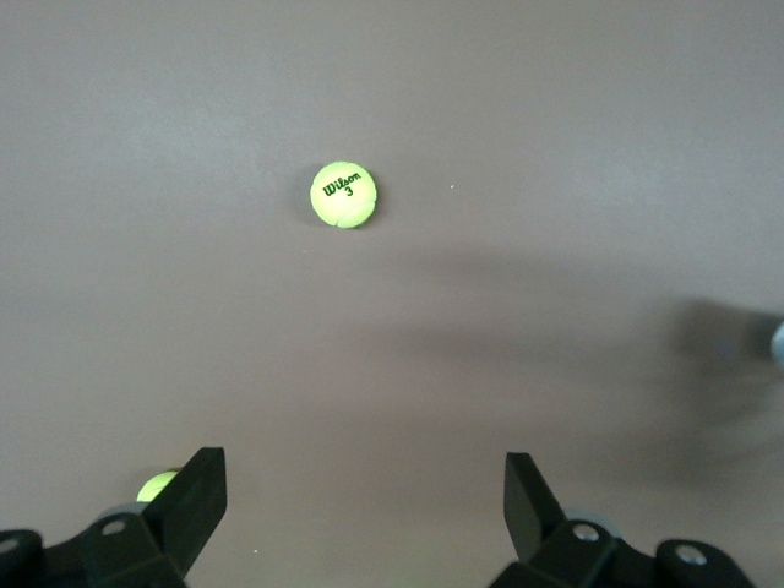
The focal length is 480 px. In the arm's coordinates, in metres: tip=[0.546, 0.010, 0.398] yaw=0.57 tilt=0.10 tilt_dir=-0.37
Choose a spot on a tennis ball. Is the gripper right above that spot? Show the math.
Tennis ball: at (342, 195)
Spot straight below the gripper: (367, 295)
Gap right in the image ≈ -0.022 m
Gap up in the image ≈ 0.113 m
Image right, in the arm's axes = (cos(yaw), sin(yaw)) = (cos(0.57), sin(0.57)) = (0.842, 0.540)
Image up, in the arm's axes = (-sin(yaw), cos(yaw)) = (-0.540, 0.842)
Move = gap right * image right + gap up * image up = -0.022 * (0.842, 0.540) + 0.113 * (-0.540, 0.842) = (-0.080, 0.083) m
Target = tip + move = (0.546, 0.010) + (-0.080, 0.083) = (0.466, 0.093) m
Length of the move = sqrt((-0.080)^2 + 0.083^2) = 0.115 m
Lined up (within 0.02 m)? 0.115 >= 0.02, so no
